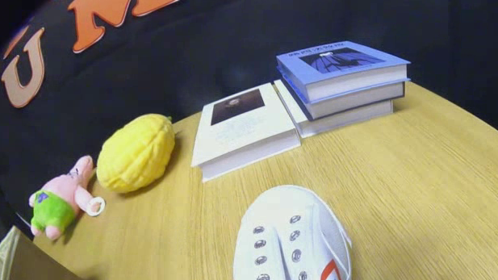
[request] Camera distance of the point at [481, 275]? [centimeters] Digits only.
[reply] 11.7
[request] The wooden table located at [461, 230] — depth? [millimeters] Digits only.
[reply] 162
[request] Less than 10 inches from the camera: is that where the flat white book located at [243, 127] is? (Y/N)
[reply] N.
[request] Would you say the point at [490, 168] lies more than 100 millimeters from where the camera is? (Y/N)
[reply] Y.
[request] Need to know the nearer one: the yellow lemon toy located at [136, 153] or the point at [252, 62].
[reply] yellow lemon toy located at [136, 153]
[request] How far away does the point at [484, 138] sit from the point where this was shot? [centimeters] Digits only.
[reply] 25.3
